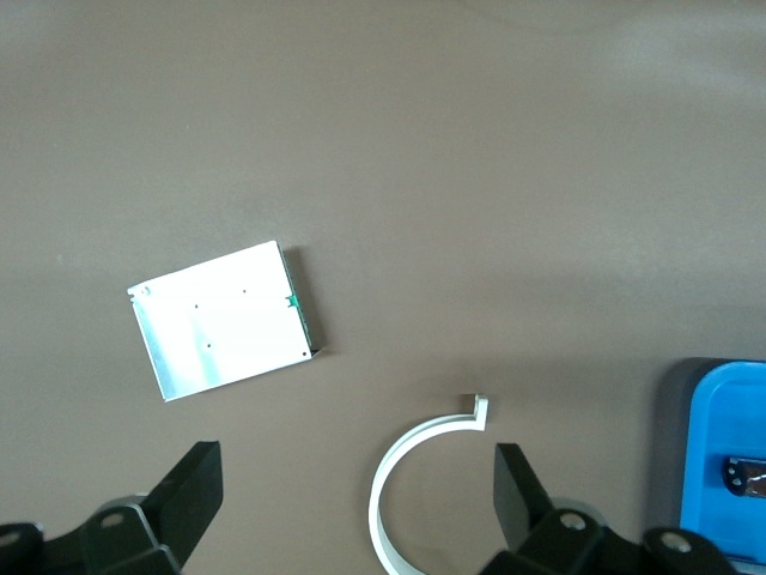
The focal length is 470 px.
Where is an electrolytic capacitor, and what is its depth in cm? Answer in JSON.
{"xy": [743, 473], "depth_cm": 36.8}
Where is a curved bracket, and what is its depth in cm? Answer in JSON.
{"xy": [461, 422], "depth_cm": 37.9}
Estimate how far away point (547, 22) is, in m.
0.384
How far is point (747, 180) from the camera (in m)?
0.382
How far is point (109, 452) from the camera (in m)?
0.422
